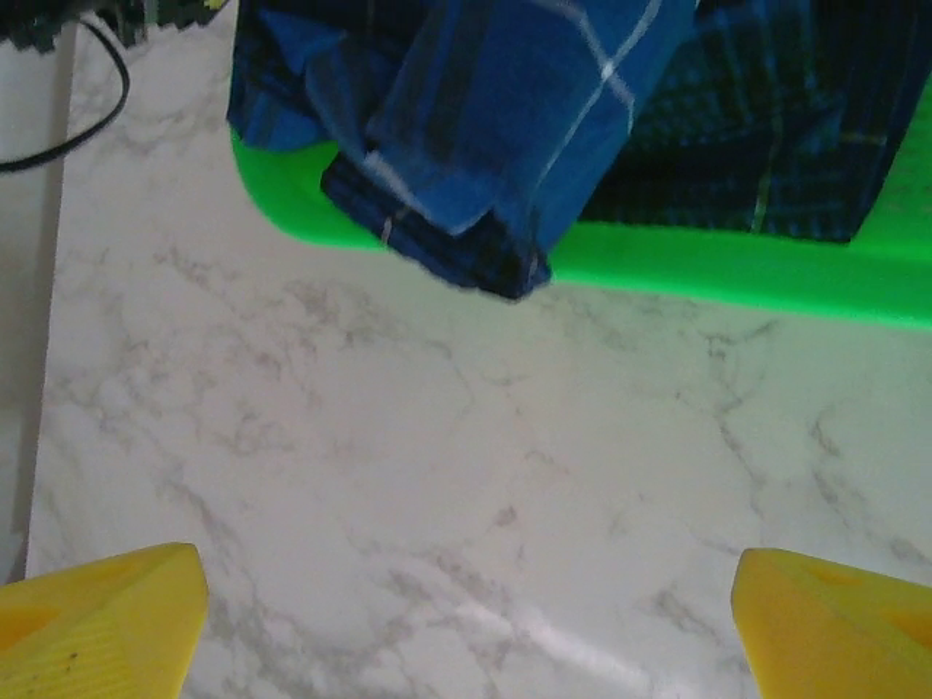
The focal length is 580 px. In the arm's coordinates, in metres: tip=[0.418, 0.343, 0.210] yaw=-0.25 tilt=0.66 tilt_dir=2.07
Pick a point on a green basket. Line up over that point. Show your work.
Green basket: pixel (875, 277)
Going straight down, the gripper lands at: (667, 446)
Error right in the picture ≈ 0.069 m
Error up in the picture ≈ 0.059 m
Picture right, in the arm's axes = (cos(yaw), sin(yaw)) = (cos(-0.25), sin(-0.25)) = (0.969, -0.247)
Picture up, in the arm's axes = (-sin(yaw), cos(yaw)) = (0.247, 0.969)
Move = error right × picture right + error up × picture up = 0.069 × (0.969, -0.247) + 0.059 × (0.247, 0.969) = (0.081, 0.040) m
Target = tip + move = (0.418, 0.343) + (0.081, 0.040) = (0.499, 0.383) m
Length of the move = √(0.081² + 0.040²) = 0.090 m
Already lined up (within 0.02 m)? 0.090 ≥ 0.02, so no
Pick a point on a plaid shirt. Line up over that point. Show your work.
Plaid shirt: pixel (476, 131)
Going straight down, the gripper lands at: (667, 446)
Error right in the picture ≈ -0.007 m
Error up in the picture ≈ 0.082 m
Picture right, in the arm's axes = (cos(yaw), sin(yaw)) = (cos(-0.25), sin(-0.25)) = (0.969, -0.247)
Picture up, in the arm's axes = (-sin(yaw), cos(yaw)) = (0.247, 0.969)
Move = error right × picture right + error up × picture up = -0.007 × (0.969, -0.247) + 0.082 × (0.247, 0.969) = (0.013, 0.081) m
Target = tip + move = (0.418, 0.343) + (0.013, 0.081) = (0.431, 0.424) m
Length of the move = √(0.013² + 0.081²) = 0.082 m
Already lined up (within 0.02 m)? 0.082 ≥ 0.02, so no
